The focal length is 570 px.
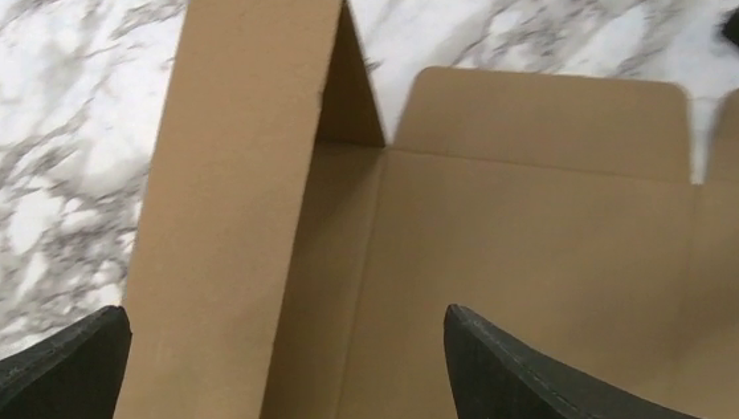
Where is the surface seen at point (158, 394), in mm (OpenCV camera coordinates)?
(-74, 65, 191)

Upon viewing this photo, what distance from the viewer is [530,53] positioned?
15.00 inches

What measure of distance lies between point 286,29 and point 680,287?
10.38 inches

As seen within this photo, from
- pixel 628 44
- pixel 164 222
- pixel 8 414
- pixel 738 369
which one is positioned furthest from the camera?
pixel 628 44

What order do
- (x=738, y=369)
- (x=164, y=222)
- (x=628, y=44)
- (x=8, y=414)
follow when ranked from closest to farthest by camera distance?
(x=8, y=414), (x=164, y=222), (x=738, y=369), (x=628, y=44)

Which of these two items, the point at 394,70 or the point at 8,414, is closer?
the point at 8,414

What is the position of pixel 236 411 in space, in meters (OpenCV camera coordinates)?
(-0.045, 0.068, 0.187)

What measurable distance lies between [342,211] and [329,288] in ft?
0.169

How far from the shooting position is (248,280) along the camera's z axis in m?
0.195

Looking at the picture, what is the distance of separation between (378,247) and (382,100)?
100 mm

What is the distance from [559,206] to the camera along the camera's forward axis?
1.174ft

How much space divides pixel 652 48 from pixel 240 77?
10.72 inches

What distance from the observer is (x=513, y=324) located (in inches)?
13.70

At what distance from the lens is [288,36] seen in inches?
8.23

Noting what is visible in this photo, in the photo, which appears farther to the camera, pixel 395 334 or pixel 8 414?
pixel 395 334

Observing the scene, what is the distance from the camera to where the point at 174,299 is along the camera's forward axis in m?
0.197

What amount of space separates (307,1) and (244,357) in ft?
0.421

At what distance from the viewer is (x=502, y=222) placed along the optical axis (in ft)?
1.187

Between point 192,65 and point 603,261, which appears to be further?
point 603,261

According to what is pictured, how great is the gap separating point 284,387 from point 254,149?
21.1cm

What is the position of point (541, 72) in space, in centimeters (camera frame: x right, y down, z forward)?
(10.6, -8.5, 37.7)

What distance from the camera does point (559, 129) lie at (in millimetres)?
367

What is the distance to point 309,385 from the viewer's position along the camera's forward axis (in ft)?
1.185
